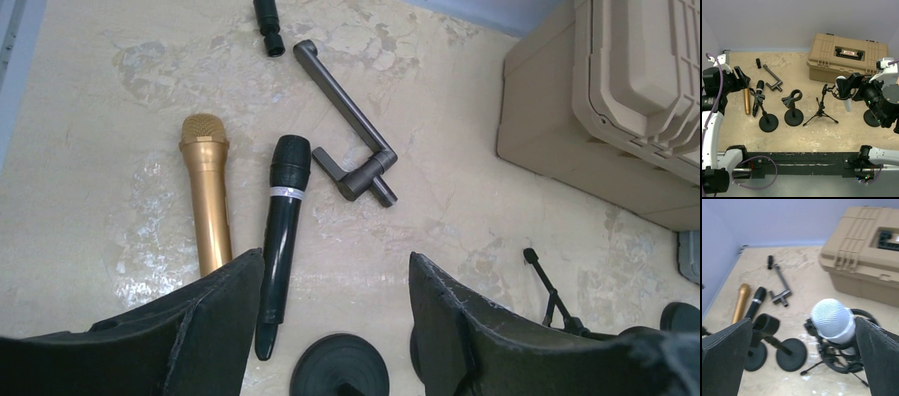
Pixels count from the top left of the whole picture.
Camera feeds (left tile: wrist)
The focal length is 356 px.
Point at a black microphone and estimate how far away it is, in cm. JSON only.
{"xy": [280, 227], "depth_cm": 36.9}
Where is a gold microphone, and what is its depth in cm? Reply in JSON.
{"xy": [206, 198], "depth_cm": 34.8}
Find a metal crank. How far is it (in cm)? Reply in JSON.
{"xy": [360, 179], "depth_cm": 42.1}
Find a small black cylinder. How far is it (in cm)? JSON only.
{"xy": [269, 25], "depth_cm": 43.3}
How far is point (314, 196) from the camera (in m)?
0.425
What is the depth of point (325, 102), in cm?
45.9
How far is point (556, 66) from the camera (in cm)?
45.2
